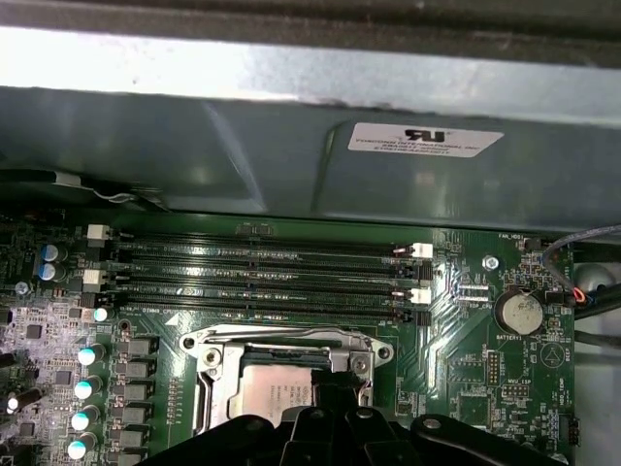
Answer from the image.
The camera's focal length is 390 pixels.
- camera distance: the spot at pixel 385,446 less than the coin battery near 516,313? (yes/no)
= yes
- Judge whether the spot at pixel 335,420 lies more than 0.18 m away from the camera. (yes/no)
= no
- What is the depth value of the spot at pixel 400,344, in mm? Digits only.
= 187
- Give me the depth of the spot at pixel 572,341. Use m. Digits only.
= 0.190
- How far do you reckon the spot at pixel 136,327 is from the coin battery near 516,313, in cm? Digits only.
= 18.4
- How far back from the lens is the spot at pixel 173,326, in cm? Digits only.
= 18.5
